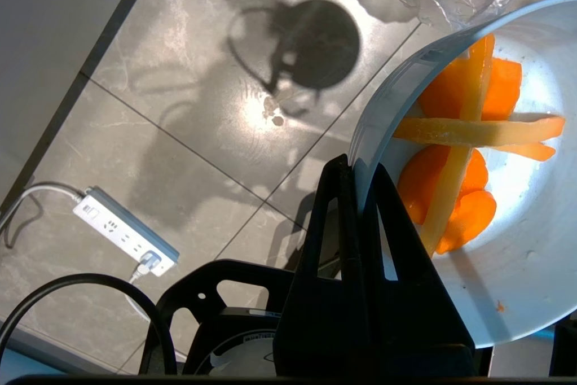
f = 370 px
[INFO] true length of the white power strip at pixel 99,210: 8.1 inches
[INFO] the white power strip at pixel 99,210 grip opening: 2.5 inches
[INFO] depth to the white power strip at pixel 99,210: 26.7 inches
